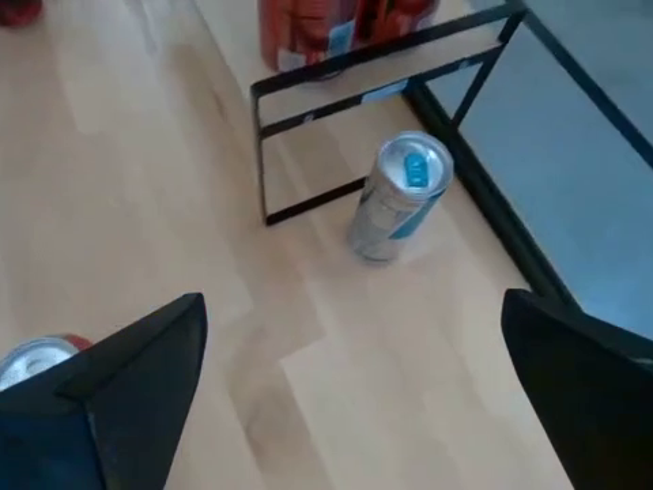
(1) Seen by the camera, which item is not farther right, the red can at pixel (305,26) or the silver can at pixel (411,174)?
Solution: the red can
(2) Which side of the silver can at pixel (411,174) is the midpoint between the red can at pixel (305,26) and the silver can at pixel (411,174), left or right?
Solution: left
